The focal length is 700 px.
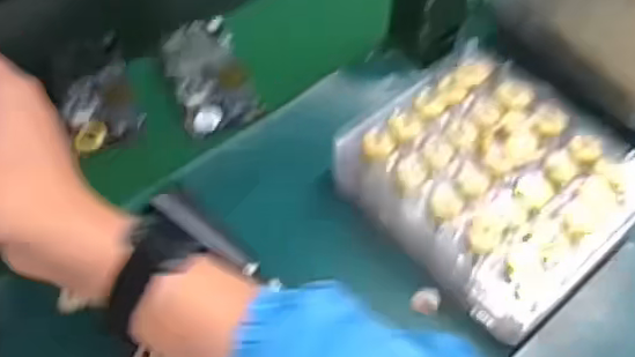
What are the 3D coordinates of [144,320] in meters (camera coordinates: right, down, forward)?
(-0.088, 0.072, 0.350)

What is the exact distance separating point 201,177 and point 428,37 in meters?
0.21

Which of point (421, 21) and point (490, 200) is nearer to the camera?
point (490, 200)

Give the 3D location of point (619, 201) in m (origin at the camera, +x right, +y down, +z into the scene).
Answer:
(0.196, 0.015, 0.460)

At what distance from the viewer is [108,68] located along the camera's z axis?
0.58 m

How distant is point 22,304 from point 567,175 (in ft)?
1.32

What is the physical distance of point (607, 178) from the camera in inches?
18.31

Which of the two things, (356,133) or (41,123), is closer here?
(41,123)

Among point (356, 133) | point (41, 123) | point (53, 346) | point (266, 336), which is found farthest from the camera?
point (53, 346)

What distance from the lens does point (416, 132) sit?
478mm

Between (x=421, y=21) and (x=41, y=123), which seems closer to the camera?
(x=41, y=123)

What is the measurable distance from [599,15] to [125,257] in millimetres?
341

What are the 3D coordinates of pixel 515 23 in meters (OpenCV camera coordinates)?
(0.171, -0.134, 0.611)

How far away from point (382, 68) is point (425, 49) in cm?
3.7

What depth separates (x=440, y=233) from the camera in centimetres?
44.9

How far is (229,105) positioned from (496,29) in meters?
0.25

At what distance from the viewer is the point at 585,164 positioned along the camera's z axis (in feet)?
1.53

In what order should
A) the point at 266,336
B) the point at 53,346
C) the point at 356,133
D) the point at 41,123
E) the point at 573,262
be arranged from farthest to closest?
1. the point at 53,346
2. the point at 356,133
3. the point at 573,262
4. the point at 41,123
5. the point at 266,336

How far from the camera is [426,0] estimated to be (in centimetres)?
52.2

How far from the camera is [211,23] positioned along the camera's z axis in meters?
0.63

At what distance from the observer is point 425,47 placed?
0.55 m

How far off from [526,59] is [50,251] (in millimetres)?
447

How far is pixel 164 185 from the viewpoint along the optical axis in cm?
50.4
